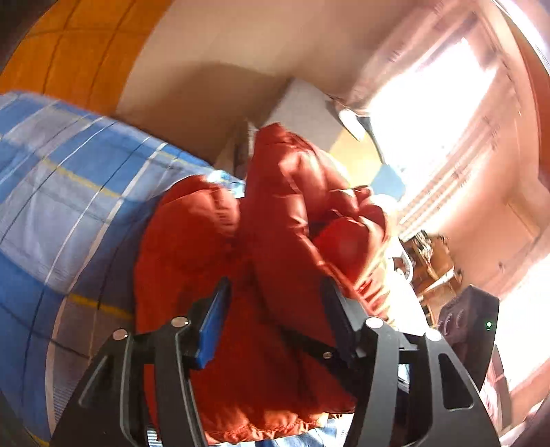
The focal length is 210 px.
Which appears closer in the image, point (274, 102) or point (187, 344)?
point (187, 344)

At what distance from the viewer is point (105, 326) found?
0.403 feet

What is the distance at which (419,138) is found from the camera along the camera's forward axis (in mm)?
1211

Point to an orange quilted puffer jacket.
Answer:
(275, 220)

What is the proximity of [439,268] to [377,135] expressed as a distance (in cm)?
163.2

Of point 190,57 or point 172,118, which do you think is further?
point 172,118

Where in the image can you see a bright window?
(430, 120)

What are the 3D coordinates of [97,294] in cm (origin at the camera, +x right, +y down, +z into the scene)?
(-15.7, 5.7, 13.3)

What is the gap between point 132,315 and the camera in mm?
145

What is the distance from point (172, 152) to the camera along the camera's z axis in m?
0.37

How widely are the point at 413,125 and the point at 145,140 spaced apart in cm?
159.0

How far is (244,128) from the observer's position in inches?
35.86

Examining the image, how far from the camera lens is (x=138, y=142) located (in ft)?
1.05

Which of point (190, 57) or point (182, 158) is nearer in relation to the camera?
point (182, 158)

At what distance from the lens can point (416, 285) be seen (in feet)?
5.74

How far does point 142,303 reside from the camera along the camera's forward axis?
0.468 ft

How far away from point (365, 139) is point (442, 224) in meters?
1.70

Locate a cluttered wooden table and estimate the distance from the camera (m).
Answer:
(432, 261), 1.823 m

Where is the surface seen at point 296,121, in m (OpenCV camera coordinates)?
(0.107, -0.526, 0.930)

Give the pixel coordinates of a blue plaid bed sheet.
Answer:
(58, 192)

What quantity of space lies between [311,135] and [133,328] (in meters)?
1.06
